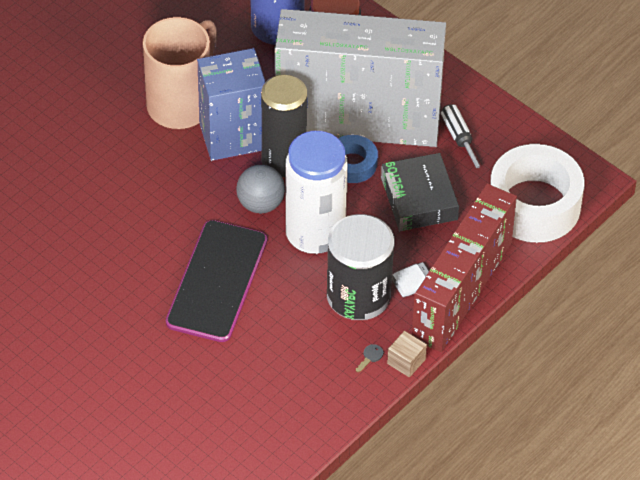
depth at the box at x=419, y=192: 10.9 feet
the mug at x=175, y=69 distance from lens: 10.9 feet
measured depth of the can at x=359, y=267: 10.4 feet
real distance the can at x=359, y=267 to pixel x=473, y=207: 0.5 feet
